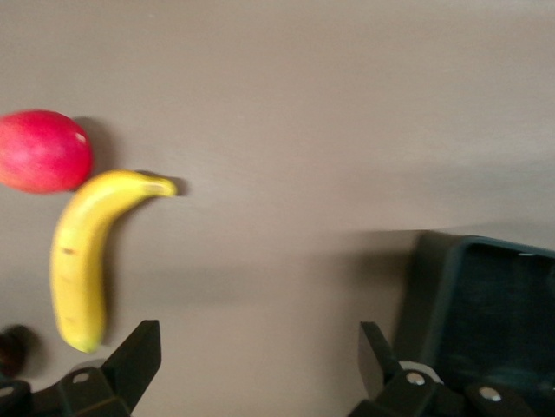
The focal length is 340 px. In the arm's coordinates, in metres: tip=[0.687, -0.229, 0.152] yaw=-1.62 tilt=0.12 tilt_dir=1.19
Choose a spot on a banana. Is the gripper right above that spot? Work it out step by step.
Banana: at (82, 252)
Where the gripper would land: (287, 269)
Error right in the picture ≈ -0.185 m
Error up in the picture ≈ 0.021 m
Picture right, in the arm's axes = (cos(yaw), sin(yaw)) = (cos(-1.62), sin(-1.62)) = (-0.049, -0.999)
Picture up, in the arm's axes = (-sin(yaw), cos(yaw)) = (0.999, -0.049)
Move = error right * picture right + error up * picture up = -0.185 * (-0.049, -0.999) + 0.021 * (0.999, -0.049) = (0.030, 0.184) m
Target = tip + move = (0.687, -0.229) + (0.030, 0.184) = (0.717, -0.045) m
Distance to move = sqrt(0.030^2 + 0.184^2) = 0.186 m
Lined up (within 0.02 m)? 0.186 >= 0.02, so no
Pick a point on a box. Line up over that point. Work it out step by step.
Box: at (485, 313)
Where the gripper would land: (287, 269)
Error right in the picture ≈ 0.178 m
Error up in the picture ≈ -0.039 m
Picture right, in the arm's axes = (cos(yaw), sin(yaw)) = (cos(-1.62), sin(-1.62)) = (-0.049, -0.999)
Picture up, in the arm's axes = (-sin(yaw), cos(yaw)) = (0.999, -0.049)
Move = error right * picture right + error up * picture up = 0.178 * (-0.049, -0.999) + (-0.039) * (0.999, -0.049) = (-0.048, -0.176) m
Target = tip + move = (0.687, -0.229) + (-0.048, -0.176) = (0.639, -0.405) m
Distance to move = sqrt((-0.048)^2 + (-0.176)^2) = 0.182 m
Already lined up (within 0.02 m)? 0.182 >= 0.02, so no
